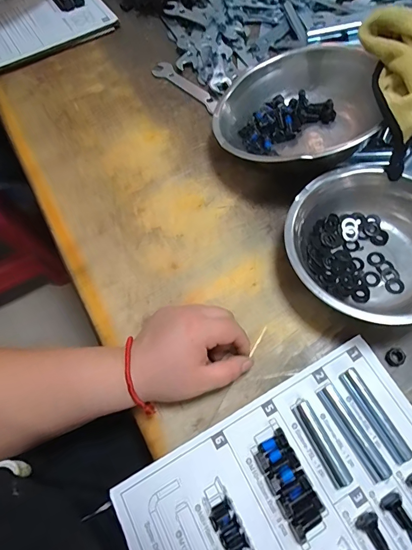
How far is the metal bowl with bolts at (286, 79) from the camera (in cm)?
48.1
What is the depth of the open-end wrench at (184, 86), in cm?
57.3
